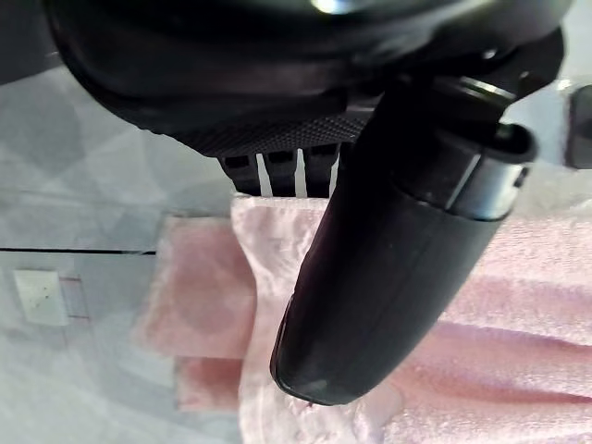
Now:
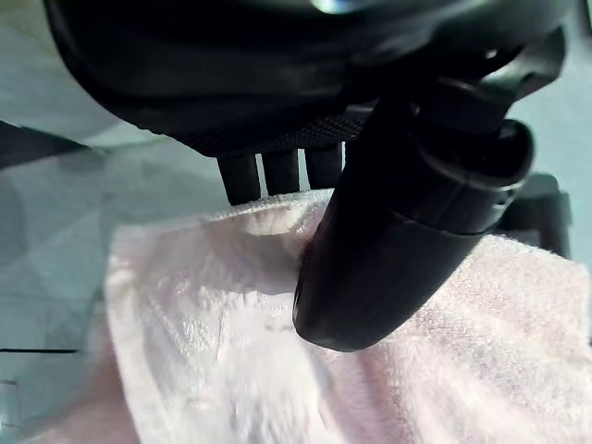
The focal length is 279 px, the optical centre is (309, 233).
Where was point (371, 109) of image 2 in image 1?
on the gripper
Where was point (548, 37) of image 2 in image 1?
on the gripper
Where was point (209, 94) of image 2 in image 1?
on the gripper
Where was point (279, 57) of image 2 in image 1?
on the gripper
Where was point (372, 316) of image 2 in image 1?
on the gripper
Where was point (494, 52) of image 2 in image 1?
on the gripper
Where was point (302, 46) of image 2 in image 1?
on the gripper
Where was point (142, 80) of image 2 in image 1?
on the gripper
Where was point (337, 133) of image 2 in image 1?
on the gripper
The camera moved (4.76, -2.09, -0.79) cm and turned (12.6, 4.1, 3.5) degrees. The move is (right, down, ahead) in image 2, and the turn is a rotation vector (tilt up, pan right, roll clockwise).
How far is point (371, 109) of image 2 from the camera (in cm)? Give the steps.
Same point in image 1: it moves with the camera, so can't triangulate
Estimated depth: about 5.9 cm
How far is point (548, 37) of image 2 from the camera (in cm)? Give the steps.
Same point in image 1: it moves with the camera, so can't triangulate
Estimated depth: about 4.1 cm
